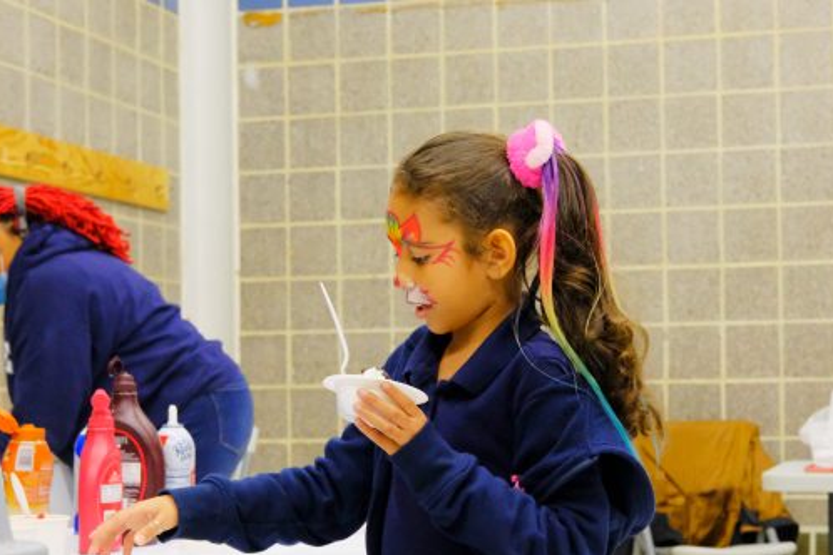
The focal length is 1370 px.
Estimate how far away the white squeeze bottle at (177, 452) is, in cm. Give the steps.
Opposite edges: (172, 405), (182, 488)
Real span ≈ 12.5 cm
Apparent span = √((182 - 172)² + (488 - 405)²) = 84 px
Distance from the camera = focal length × real span / apparent span = 1370 × 12.5 / 84 = 203.9 cm
